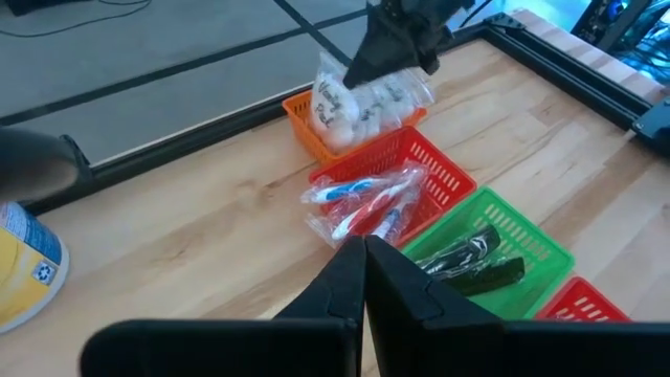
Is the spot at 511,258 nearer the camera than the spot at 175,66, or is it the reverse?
spot at 511,258
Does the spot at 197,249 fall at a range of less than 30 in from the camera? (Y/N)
Y
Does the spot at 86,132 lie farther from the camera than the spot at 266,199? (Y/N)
Y
